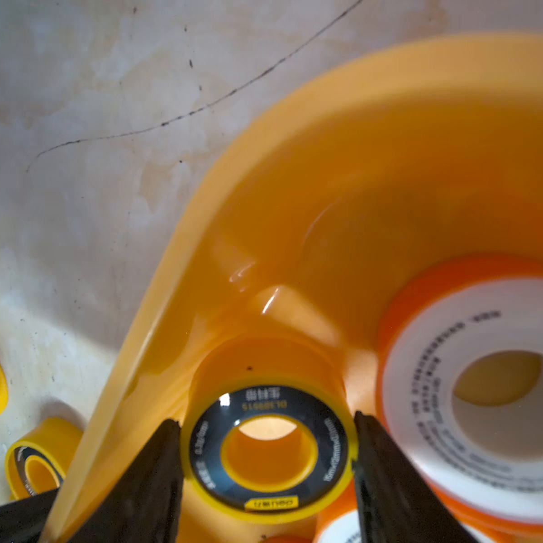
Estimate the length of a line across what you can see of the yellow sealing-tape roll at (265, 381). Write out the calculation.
Real span ≈ 4.8 cm
Opposite edges: (183, 426), (355, 433)
Span in the image = sqrt((355 - 183)^2 + (433 - 426)^2) = 172 px
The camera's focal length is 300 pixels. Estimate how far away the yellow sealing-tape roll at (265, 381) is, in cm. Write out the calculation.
Distance = focal length * real span / span in the image = 300 * 4.8 / 172 = 8.4 cm
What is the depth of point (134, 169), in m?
0.138
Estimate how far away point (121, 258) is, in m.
0.151
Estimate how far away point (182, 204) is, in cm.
13.4
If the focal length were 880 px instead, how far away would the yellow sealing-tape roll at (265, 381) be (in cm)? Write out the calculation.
Distance = focal length * real span / span in the image = 880 * 4.8 / 172 = 24.6 cm
